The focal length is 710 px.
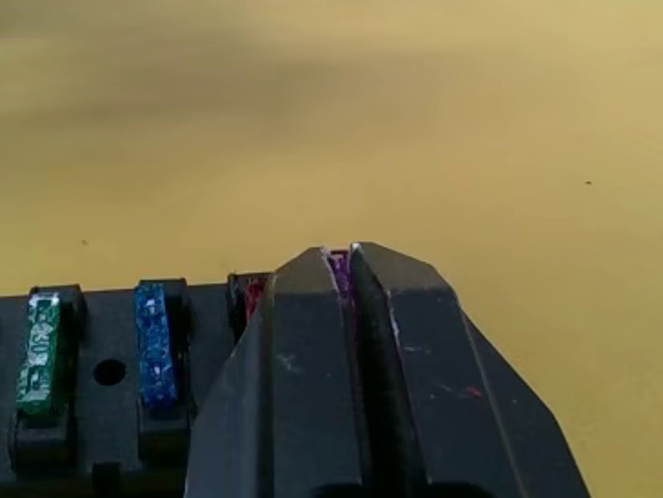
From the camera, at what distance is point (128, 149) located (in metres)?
0.190

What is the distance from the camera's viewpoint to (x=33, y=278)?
152 millimetres

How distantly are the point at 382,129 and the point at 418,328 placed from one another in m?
0.135

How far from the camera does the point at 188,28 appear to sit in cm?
25.1

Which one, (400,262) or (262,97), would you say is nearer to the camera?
(400,262)

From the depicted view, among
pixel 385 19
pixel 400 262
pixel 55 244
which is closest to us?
pixel 400 262

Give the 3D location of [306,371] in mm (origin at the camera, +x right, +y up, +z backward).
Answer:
(-2, -11, -68)

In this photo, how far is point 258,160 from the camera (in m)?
0.188

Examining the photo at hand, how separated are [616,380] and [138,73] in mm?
164

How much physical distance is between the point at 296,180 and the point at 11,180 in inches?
2.89

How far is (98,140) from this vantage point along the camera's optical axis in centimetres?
19.3

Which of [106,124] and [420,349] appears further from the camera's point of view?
[106,124]

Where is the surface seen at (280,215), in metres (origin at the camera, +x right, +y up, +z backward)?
(-0.012, 0.008, -0.172)

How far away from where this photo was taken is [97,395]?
11.1 cm

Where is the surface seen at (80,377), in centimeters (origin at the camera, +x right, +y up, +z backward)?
(-4.0, -2.0, -11.3)

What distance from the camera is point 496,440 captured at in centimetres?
6.4

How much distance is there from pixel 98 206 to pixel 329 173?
59mm

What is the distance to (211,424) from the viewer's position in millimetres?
66

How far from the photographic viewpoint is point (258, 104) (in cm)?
21.0

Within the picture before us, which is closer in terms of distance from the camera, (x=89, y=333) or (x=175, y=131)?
(x=89, y=333)

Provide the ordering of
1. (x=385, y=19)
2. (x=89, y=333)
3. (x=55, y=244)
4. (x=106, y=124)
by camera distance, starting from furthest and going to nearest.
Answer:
(x=385, y=19) > (x=106, y=124) > (x=55, y=244) > (x=89, y=333)

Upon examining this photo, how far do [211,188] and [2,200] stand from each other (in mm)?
52
